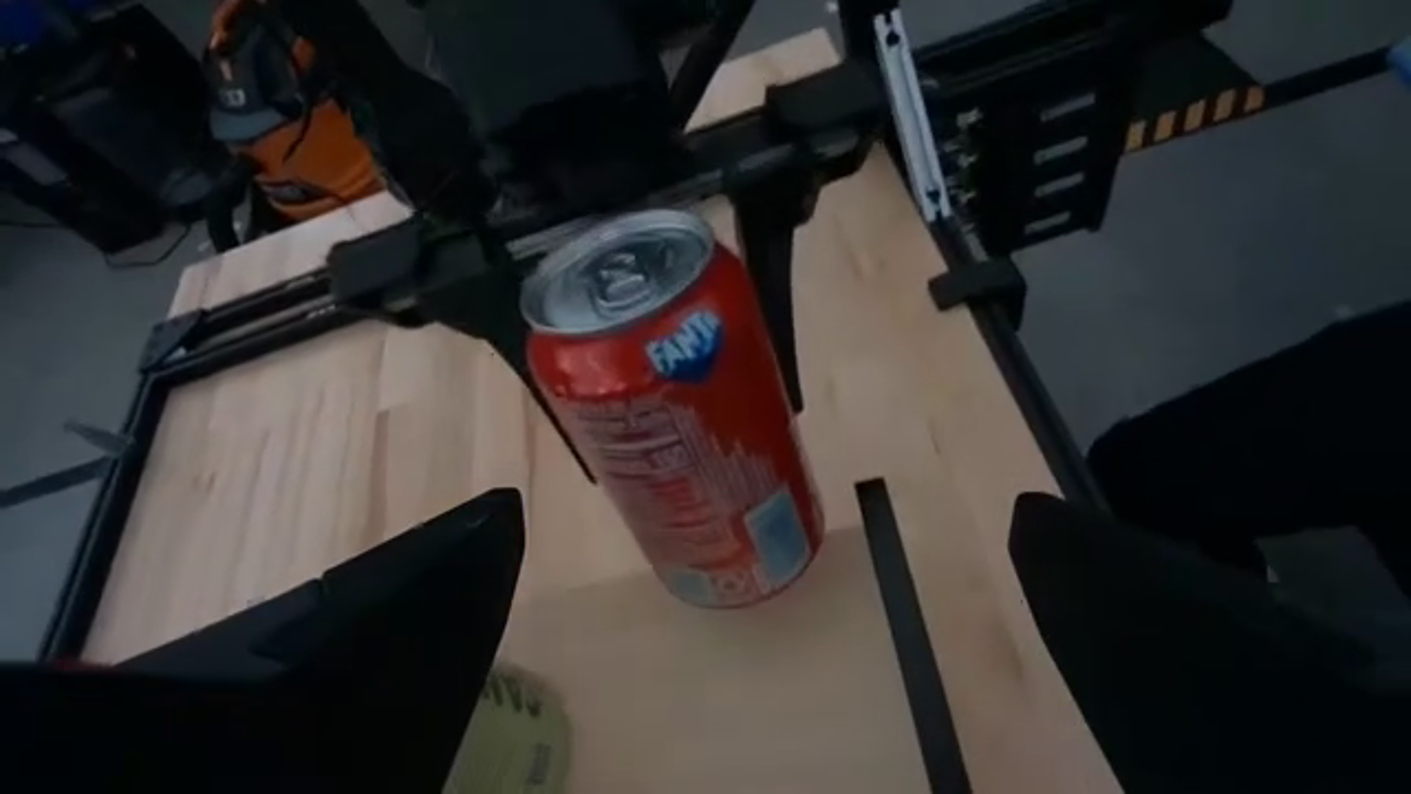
[request] What's the distance to the red can from the camera position in centimeters? Tell me briefly.
[reply] The depth of the red can is 18.3 cm.
[request] Would a 3 cm slot accommodate the red can widthwise? Answer yes or no.
[reply] no
[request] what length is the red can
Answer in centimeters. Tell me briefly.
[reply] The overall length of the red can works out to 13.2 cm.
